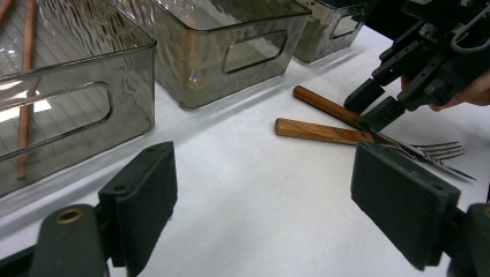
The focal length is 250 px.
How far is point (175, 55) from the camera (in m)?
0.20
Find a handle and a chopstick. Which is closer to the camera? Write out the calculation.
Handle: pixel (348, 117), depth ≈ 26.8 cm
Chopstick: pixel (24, 132), depth ≈ 16.8 cm
Compare the depths: 16.8 < 26.8
Closer: chopstick
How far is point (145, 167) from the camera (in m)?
0.08
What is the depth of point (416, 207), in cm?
7.0
